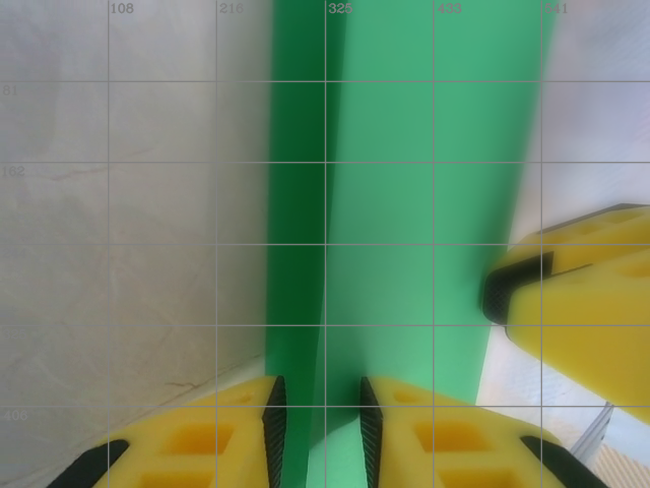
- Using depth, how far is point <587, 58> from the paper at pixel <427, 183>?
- I'd say 6.2 inches.
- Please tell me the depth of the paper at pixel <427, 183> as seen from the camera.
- 3.7 inches or so.
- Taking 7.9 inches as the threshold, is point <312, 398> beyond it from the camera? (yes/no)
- No.
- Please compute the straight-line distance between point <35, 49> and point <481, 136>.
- About 3.8 inches, straight-line.
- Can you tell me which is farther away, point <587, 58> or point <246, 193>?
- That's point <587, 58>.
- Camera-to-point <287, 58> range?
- Maybe 3.1 inches.
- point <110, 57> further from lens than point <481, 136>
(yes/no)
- No.
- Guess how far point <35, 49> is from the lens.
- Close to 2.3 inches.
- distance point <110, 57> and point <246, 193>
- Just about 1.4 inches.
